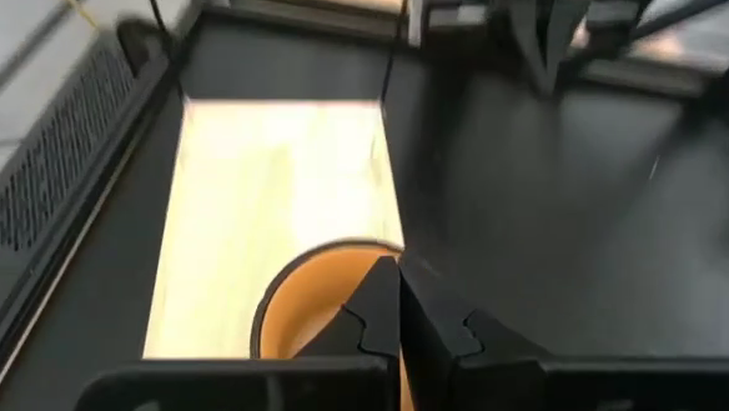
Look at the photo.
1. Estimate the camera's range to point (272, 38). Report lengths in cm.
Around 51.3cm.
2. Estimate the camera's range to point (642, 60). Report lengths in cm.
Around 56.5cm.
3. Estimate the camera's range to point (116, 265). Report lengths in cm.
Around 34.4cm.
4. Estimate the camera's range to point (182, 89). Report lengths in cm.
Around 45.0cm.
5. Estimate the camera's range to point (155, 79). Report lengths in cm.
Around 44.2cm.
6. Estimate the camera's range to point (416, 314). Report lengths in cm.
Around 7.9cm.
